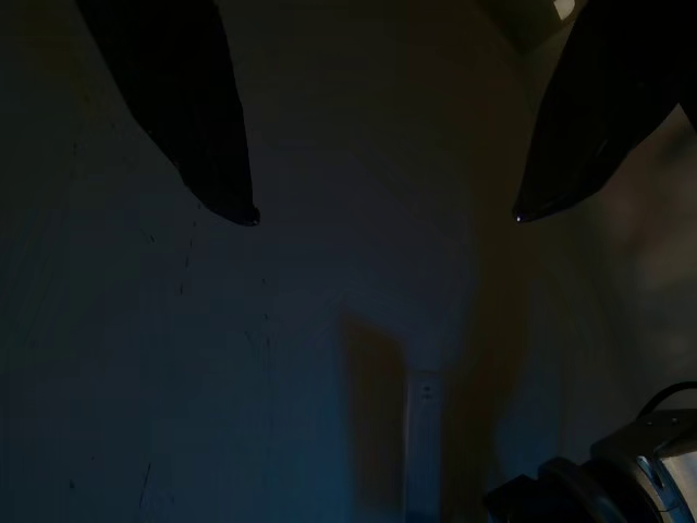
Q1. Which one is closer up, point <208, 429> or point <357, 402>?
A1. point <208, 429>

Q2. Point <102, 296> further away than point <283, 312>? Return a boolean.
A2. false

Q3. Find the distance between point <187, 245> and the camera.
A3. approx. 223 mm

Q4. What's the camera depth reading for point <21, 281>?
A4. approx. 172 mm

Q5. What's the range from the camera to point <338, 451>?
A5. approx. 251 mm

